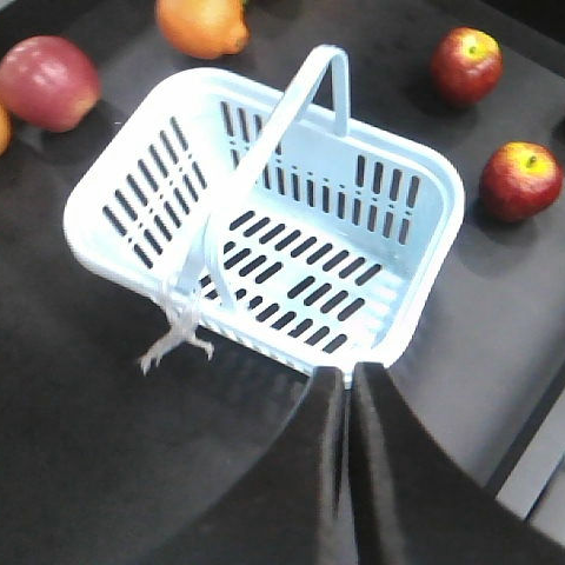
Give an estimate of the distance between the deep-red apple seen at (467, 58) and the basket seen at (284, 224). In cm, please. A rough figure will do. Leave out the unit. 25
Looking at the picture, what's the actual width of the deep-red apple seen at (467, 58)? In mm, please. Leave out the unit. 77
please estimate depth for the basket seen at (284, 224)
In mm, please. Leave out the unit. 595
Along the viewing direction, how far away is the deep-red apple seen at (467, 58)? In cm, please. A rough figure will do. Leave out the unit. 60
